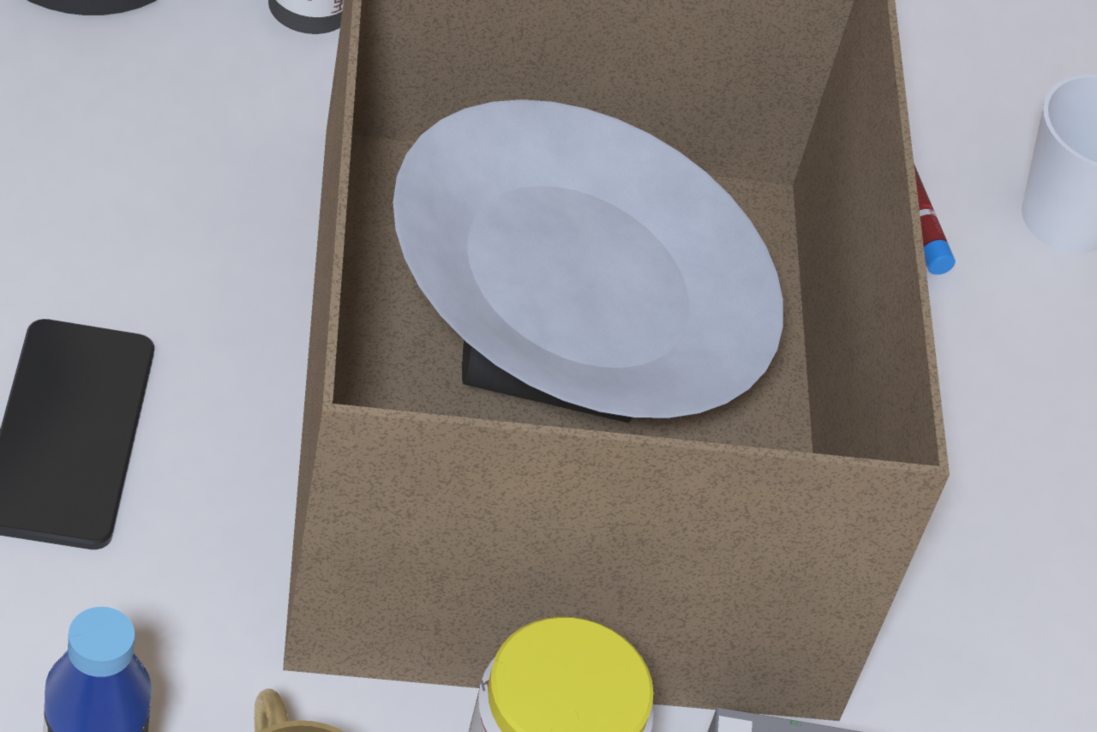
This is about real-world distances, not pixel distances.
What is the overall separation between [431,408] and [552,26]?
0.798 ft

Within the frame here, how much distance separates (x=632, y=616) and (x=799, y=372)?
279 mm

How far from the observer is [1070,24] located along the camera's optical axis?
185.4cm

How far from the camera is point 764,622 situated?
54.52 inches

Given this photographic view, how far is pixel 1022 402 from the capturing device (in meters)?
1.62

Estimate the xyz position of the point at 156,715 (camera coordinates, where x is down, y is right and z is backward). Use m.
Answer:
(0.180, -0.202, -1.391)

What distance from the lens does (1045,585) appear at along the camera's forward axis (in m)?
1.54

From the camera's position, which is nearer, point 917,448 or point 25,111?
point 917,448

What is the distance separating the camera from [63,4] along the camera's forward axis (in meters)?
1.70

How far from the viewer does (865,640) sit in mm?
1397

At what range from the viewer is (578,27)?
160.4cm

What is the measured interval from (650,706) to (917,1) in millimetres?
727

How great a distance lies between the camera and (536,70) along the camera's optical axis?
1632 millimetres

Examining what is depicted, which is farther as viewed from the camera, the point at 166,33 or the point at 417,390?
the point at 166,33

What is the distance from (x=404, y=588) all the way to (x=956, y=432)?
1.316ft

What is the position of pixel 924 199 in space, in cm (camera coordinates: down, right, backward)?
(-10.5, 23.6, -169.7)

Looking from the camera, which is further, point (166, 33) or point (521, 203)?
point (166, 33)
